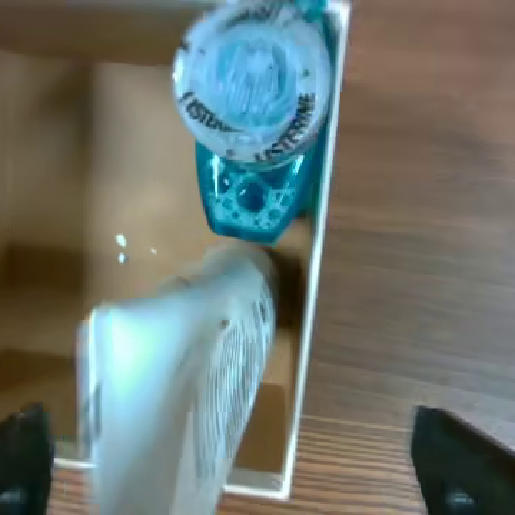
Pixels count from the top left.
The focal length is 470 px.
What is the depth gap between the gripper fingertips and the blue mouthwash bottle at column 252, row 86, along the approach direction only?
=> Around 1.7 in forward.
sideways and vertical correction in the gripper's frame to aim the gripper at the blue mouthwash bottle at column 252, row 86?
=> Move 0.1 in right and 2.4 in up.
